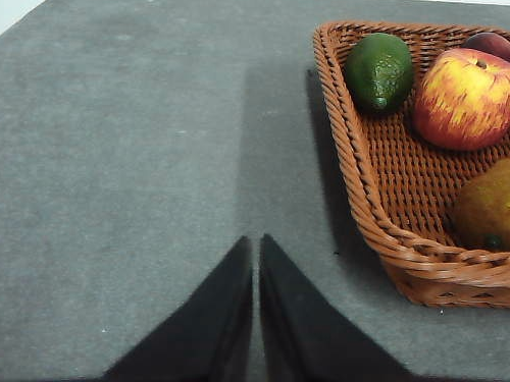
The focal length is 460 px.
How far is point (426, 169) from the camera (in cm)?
33.1
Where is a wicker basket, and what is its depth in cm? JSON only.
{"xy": [371, 188], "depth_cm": 22.9}
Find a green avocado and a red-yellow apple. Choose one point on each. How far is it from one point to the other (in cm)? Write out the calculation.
Green avocado: at (378, 71), depth ≈ 35.8 cm
Red-yellow apple: at (468, 97), depth ≈ 31.1 cm
Offset in the image plane ≈ 5.3 cm
Depth offset = 35.8 − 31.1 = 4.7 cm
Total distance = √(offset in the image plane² + depth offset²) = √(5.3² + 4.7²) = 7.1 cm
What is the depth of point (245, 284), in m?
0.098
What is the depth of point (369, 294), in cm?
25.0
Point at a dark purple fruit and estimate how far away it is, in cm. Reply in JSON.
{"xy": [494, 46], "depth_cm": 36.7}
